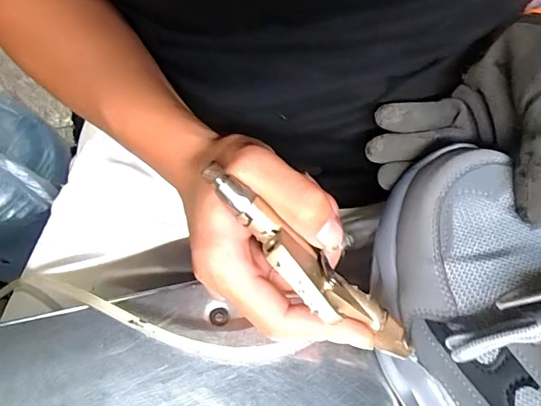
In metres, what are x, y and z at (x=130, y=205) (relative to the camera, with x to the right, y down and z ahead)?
(-0.119, 0.002, 0.362)

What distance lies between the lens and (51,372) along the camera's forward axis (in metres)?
0.243

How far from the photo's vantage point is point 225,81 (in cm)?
29.3

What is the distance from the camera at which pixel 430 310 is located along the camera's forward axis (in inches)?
8.21

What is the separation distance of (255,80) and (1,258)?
0.596m

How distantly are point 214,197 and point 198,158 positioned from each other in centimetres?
3.6

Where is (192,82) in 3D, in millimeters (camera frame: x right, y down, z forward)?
(-54, -83, 294)

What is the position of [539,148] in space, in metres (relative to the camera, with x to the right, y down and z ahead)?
(0.133, -0.027, 0.210)

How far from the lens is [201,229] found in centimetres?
20.0

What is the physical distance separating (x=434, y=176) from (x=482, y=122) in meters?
0.070

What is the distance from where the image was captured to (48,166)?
2.253 ft

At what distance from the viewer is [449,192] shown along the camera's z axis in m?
0.220

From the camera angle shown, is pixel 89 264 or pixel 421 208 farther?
pixel 89 264

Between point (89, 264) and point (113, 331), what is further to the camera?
point (89, 264)

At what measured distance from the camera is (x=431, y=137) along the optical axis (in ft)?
0.900

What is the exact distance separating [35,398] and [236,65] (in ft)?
0.764

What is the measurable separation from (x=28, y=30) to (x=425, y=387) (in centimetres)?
31.4

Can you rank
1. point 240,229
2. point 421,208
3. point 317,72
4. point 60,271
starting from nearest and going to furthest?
point 240,229 → point 421,208 → point 317,72 → point 60,271

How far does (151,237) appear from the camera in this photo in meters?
0.361

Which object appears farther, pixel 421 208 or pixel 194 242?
pixel 421 208

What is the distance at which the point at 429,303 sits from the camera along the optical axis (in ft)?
0.689

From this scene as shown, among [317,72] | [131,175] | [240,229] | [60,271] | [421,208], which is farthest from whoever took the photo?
[131,175]

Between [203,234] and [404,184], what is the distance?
5.03 inches
